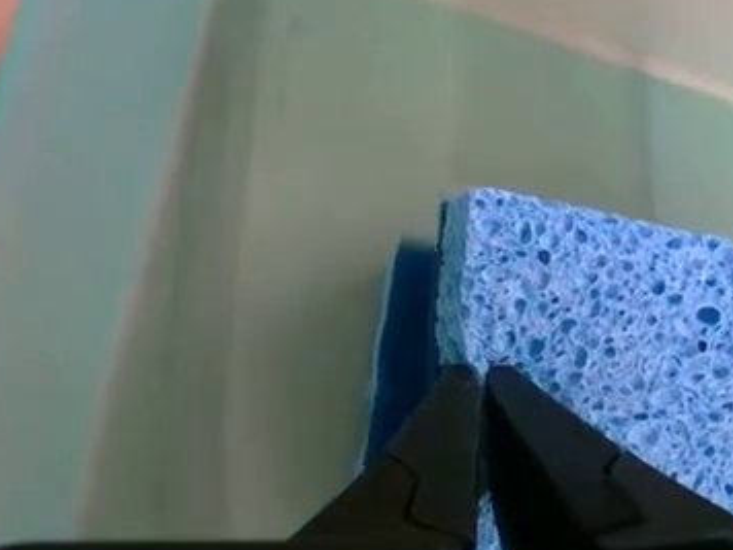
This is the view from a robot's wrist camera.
Q1. What's the depth of the blue sponge @ [680, 375] in this frame?
(1) 111 mm
(2) 230 mm
A1. 1

Q2. distance from camera to the spot at [569, 342]?
(1) 167 mm
(2) 110 mm
A2. 2

Q3. What's the straight distance from the spot at [559, 75] over to the blue sponge @ [680, 375]?
(1) 224 mm
(2) 137 mm
(3) 83 mm
(4) 51 mm
A3. 3

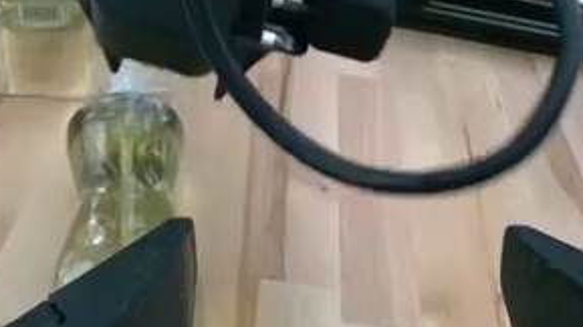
Q4. What's the depth of the spot at [519, 110] in this frame?
(1) 264 mm
(2) 504 mm
A4. 2

Q5. distance from camera to the spot at [339, 225]?
(1) 211 mm
(2) 386 mm
A5. 2

Q6. What's the straight distance from the spot at [174, 275] over to the spot at [339, 225]?
(1) 551 mm
(2) 300 mm
A6. 2

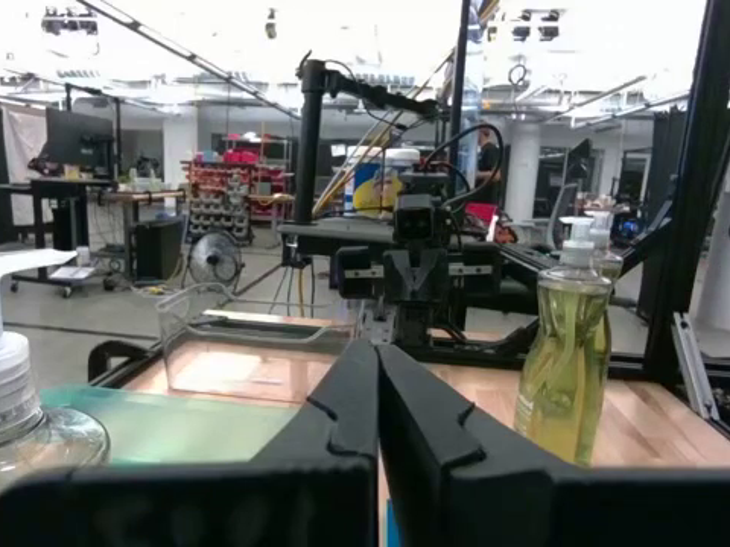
Q7. What's the depth of the spot at [189, 88] in this frame?
(1) 2682 mm
(2) 7829 mm
(3) 4582 mm
A7. 3

Q8. distance from camera to the spot at [680, 331]?
(1) 338 mm
(2) 695 mm
A8. 2

Q9. What's the straight distance from the spot at [203, 257] over to the spot at [403, 521]?
(1) 2087 mm
(2) 3758 mm
(3) 1159 mm
(4) 644 mm
A9. 2

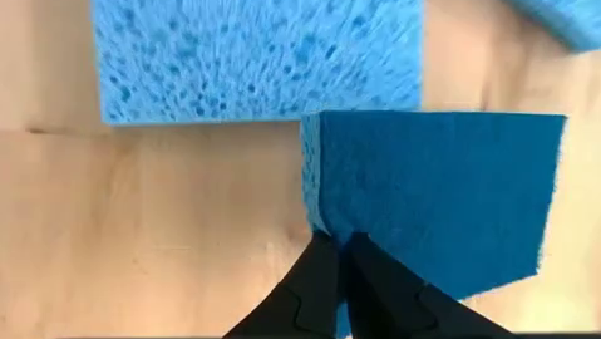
Q10. What's the depth of the dark blue sponge @ [437, 200] in this frame?
(1) 254 mm
(2) 124 mm
A10. 2

Q11. distance from camera to the spot at [182, 300]?
(1) 91 mm
(2) 148 mm
(3) 239 mm
(4) 387 mm
A11. 2

Q12. What's the straight distance from the dark blue sponge @ [437, 200] over to the spot at [316, 210]?
(1) 42 mm
(2) 15 mm
(3) 9 mm
(4) 25 mm
A12. 1

